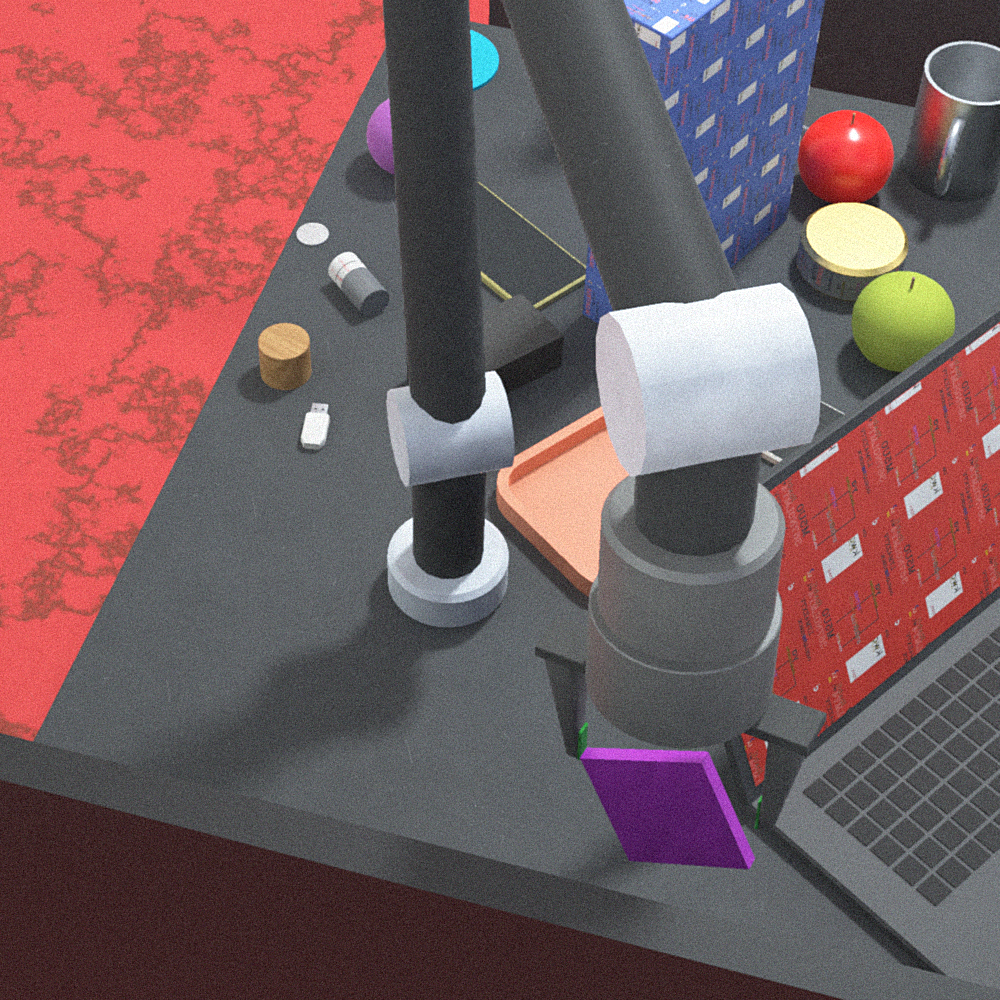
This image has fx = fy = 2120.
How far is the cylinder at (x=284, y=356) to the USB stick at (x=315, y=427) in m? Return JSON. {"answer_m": 0.06}
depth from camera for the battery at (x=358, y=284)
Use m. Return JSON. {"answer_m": 1.64}
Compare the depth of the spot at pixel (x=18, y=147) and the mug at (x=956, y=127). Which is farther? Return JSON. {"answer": "spot at pixel (x=18, y=147)"}
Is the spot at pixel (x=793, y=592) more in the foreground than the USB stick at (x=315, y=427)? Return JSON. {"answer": true}
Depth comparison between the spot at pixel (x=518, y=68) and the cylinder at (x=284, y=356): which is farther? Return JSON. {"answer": "spot at pixel (x=518, y=68)"}
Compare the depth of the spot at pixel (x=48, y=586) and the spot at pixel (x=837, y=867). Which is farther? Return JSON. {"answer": "spot at pixel (x=48, y=586)"}
